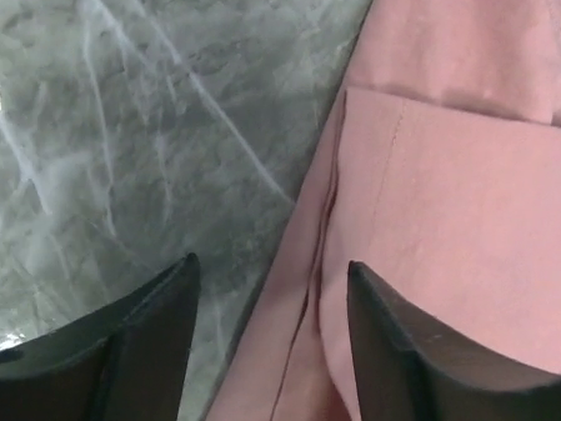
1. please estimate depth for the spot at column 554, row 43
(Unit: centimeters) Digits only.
16.7
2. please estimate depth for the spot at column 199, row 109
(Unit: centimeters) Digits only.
14.1
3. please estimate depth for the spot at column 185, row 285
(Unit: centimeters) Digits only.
12.6
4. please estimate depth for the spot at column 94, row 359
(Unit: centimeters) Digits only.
7.5
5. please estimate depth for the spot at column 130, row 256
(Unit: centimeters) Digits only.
14.5
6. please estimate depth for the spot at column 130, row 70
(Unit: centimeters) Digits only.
13.1
